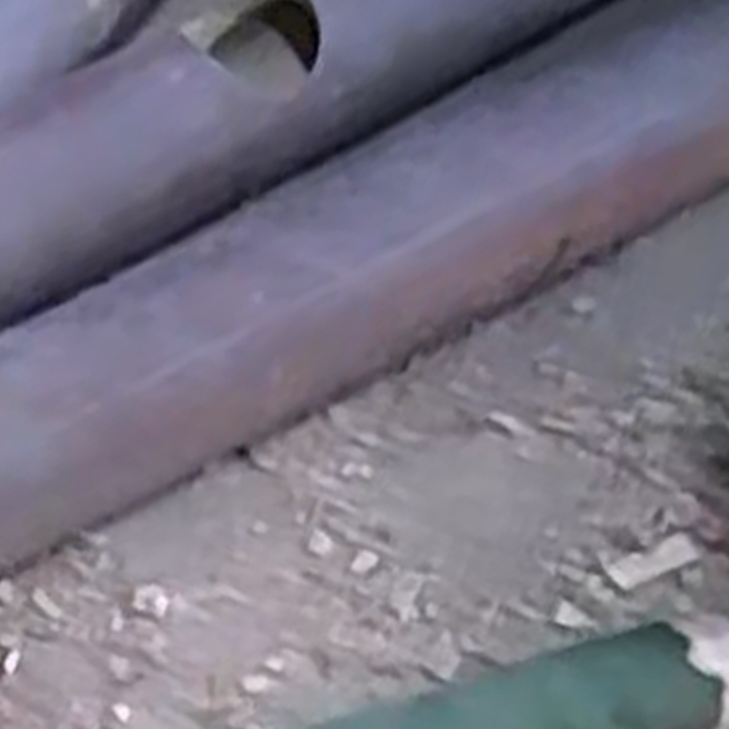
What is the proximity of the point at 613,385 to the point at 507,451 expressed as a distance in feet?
0.200

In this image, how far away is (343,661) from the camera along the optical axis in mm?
657

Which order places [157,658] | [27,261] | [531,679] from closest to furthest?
[531,679] < [157,658] < [27,261]

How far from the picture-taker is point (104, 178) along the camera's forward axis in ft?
2.519

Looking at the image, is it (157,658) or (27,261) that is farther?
(27,261)

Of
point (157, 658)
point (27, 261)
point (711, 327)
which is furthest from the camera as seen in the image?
point (711, 327)

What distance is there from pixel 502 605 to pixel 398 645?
0.046 meters

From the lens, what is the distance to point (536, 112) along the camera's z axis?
2.598ft

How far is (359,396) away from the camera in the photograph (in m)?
0.765

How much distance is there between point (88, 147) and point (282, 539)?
0.638ft

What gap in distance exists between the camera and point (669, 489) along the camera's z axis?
2.368ft

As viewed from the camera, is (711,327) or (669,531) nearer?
(669,531)

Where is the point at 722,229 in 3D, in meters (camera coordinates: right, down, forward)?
(0.165, -0.062, 0.825)

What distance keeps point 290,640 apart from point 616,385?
0.634 ft

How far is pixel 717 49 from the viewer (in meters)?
0.804

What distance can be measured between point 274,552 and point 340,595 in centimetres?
3.3

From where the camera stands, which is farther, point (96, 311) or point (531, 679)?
point (96, 311)

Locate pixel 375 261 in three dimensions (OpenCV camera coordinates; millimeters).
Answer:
(4, -40, 704)

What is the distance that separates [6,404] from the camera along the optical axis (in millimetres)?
650

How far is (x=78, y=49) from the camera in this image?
847mm

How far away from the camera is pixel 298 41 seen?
2.941 feet

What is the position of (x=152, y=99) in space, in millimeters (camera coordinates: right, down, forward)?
(-91, -114, 796)

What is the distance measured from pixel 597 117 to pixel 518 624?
22.9 cm
